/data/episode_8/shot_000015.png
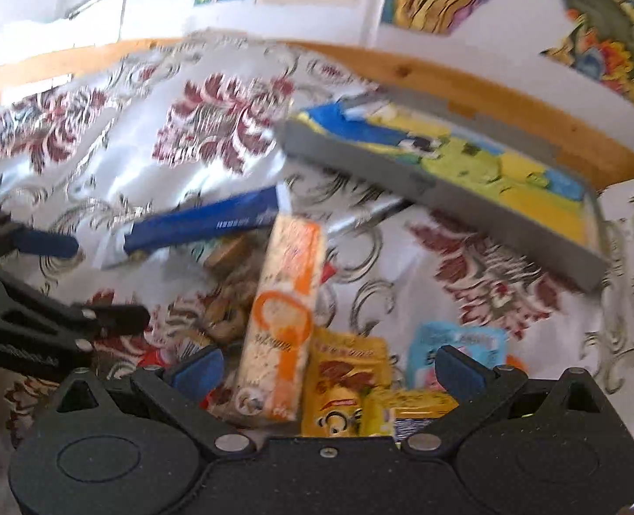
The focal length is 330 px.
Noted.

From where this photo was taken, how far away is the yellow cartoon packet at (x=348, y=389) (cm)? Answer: 17.6 cm
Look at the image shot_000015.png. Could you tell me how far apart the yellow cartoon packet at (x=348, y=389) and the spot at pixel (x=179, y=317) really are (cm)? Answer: 13.0 cm
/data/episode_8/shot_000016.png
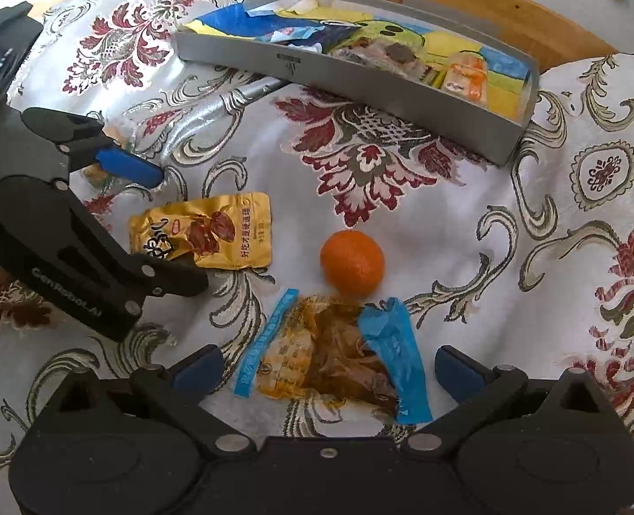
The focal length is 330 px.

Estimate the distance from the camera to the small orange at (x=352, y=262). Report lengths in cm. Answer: 17.4 cm
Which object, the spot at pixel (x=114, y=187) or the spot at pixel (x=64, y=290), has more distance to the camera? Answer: The spot at pixel (x=114, y=187)
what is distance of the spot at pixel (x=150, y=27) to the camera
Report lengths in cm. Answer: 28.6 cm
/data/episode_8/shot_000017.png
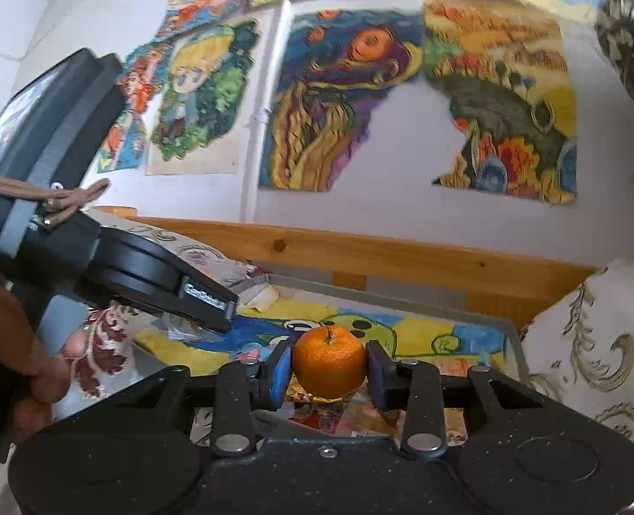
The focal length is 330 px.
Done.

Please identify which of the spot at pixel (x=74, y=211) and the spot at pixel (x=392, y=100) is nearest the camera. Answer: The spot at pixel (x=74, y=211)
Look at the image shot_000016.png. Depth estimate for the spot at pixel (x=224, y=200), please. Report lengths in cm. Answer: 21.0 cm
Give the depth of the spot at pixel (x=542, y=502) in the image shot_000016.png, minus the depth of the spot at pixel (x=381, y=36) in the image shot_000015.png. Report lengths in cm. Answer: -46.8 cm
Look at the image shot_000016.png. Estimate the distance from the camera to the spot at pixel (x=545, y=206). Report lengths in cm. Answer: 17.8 cm
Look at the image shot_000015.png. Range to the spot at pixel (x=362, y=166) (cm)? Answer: 30.4 cm
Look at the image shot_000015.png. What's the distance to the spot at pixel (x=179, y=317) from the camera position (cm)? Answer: 22.1 cm
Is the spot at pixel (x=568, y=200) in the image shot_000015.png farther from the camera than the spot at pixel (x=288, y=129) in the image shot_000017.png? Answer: No
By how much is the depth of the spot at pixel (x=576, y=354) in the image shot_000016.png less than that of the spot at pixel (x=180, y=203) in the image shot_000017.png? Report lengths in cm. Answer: 52.5 cm
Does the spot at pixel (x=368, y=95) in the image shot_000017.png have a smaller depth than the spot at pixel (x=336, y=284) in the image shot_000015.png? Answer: No
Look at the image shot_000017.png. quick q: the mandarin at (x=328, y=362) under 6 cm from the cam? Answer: No
